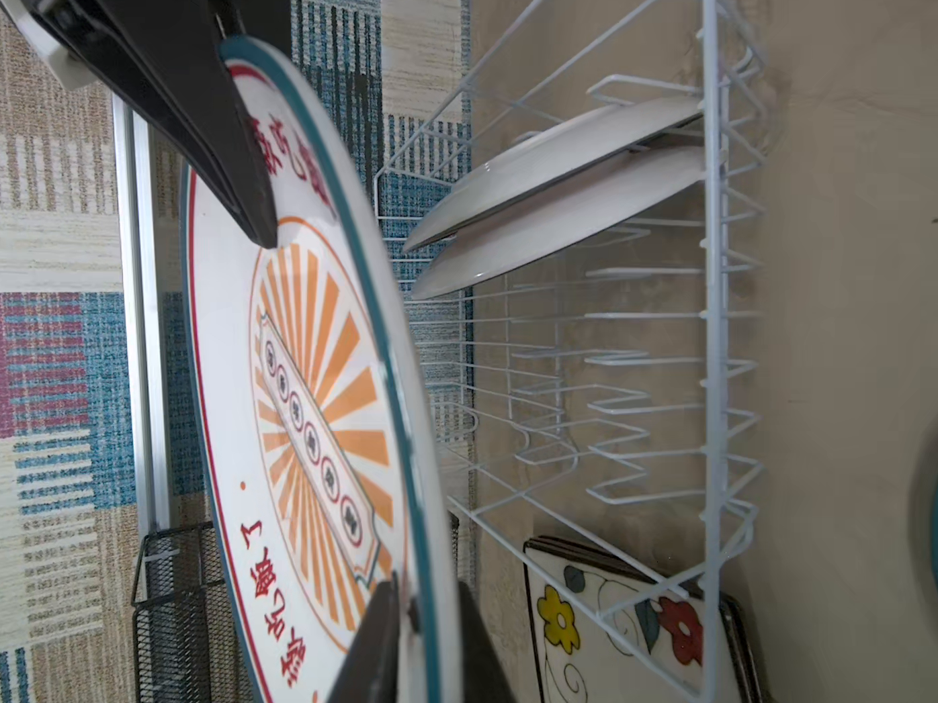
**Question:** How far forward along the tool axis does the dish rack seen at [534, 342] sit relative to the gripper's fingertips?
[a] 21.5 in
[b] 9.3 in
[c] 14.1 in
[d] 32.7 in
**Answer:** [c]

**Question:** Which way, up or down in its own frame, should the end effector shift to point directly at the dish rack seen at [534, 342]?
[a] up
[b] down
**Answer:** [b]

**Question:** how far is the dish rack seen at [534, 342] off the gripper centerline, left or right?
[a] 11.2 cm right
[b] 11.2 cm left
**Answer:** [a]

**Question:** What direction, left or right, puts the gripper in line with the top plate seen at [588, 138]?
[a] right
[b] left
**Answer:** [a]

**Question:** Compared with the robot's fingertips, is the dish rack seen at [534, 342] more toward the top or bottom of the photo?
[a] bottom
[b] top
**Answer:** [b]

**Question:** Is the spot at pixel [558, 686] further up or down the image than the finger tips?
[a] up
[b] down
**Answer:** [b]

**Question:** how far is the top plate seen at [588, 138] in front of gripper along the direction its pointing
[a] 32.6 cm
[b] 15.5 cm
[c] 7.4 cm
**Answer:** [b]

